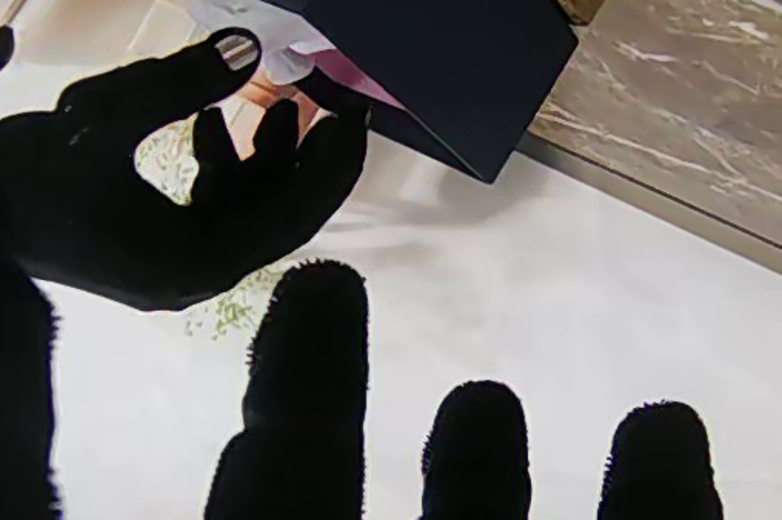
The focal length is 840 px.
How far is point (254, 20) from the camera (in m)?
0.345
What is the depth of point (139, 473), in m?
0.775
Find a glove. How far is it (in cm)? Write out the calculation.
Location: (51, 191)
Edges: (111, 72), (223, 292)
Size in the image = √((223 − 111)² + (292 − 72)²) = 247 px
Physical size ≈ 9.3 cm
Distance = focal length × physical size / size in the image = 840 × 9.3 / 247 = 31.6 cm
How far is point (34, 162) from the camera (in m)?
0.304
